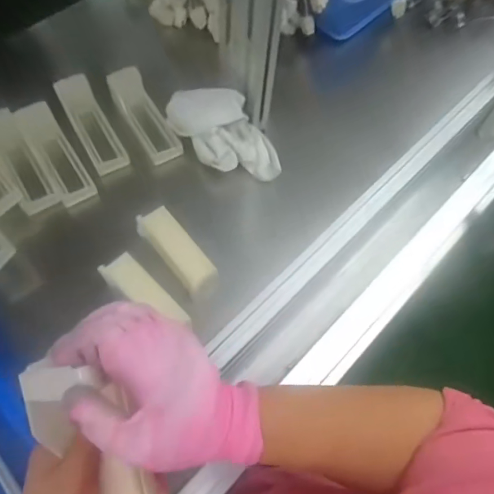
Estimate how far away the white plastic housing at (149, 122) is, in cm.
68.6
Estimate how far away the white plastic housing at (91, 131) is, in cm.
67.2
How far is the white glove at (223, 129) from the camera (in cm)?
65.8
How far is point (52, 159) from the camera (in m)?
0.632
